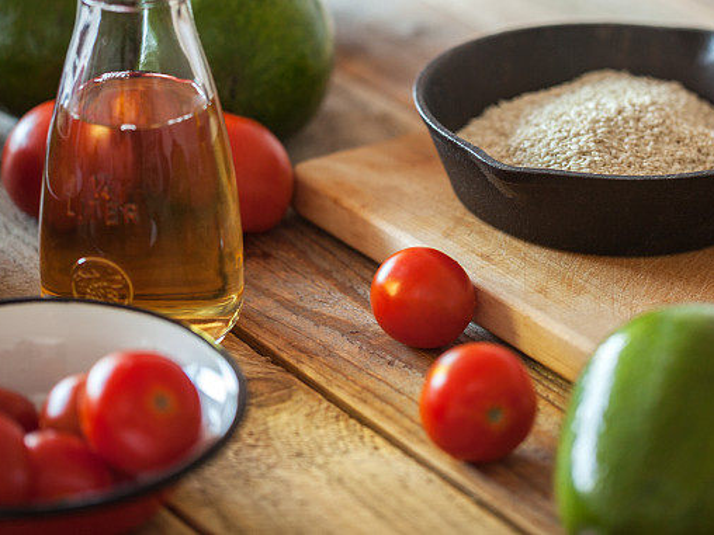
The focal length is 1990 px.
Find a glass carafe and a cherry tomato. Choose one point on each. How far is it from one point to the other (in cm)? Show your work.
Glass carafe: at (138, 87), depth ≈ 59.8 cm
Cherry tomato: at (139, 412), depth ≈ 53.2 cm
Gap across the image ≈ 9.0 cm
Depth gap = 59.8 - 53.2 = 6.6 cm
Straight-line distance = √(gap across the image² + depth gap²) = √(9.0² + 6.6²) = 11.2 cm
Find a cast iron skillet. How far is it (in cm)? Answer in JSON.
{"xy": [659, 197], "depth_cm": 63.9}
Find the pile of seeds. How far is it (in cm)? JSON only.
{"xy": [607, 127], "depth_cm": 68.3}
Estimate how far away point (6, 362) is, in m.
0.574
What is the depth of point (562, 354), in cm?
62.8
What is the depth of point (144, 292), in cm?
60.8
